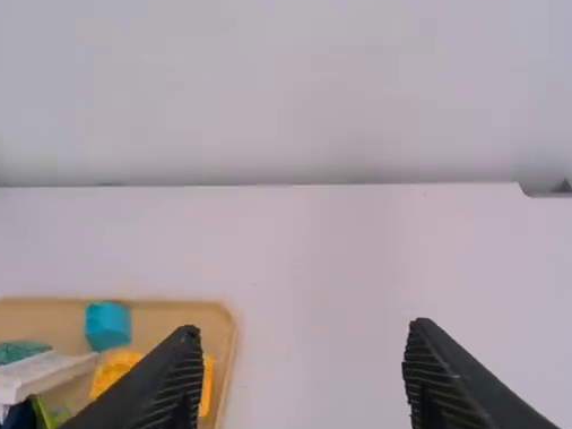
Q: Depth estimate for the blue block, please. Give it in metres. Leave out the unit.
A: 0.388
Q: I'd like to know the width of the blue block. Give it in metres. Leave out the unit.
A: 0.040
